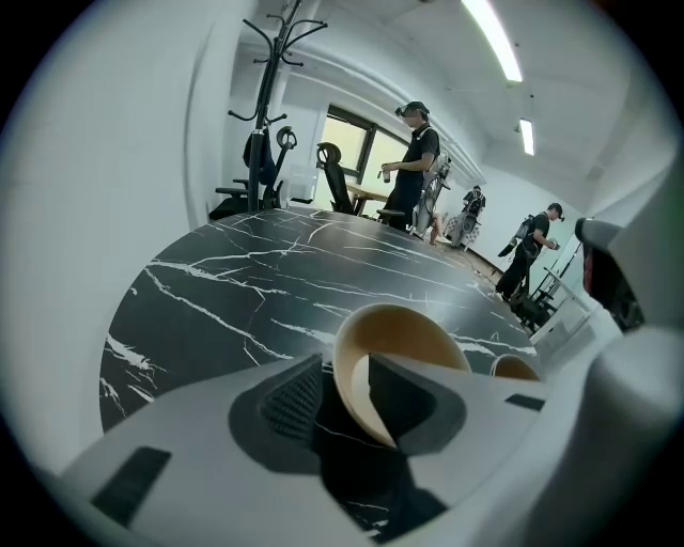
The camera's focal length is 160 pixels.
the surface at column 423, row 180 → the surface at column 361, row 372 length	156.8 cm.
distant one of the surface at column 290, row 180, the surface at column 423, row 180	The surface at column 290, row 180.
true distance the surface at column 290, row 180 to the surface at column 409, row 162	141.2 cm.
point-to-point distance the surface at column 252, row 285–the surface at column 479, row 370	32.0 cm.
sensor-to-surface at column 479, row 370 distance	15.6 cm.
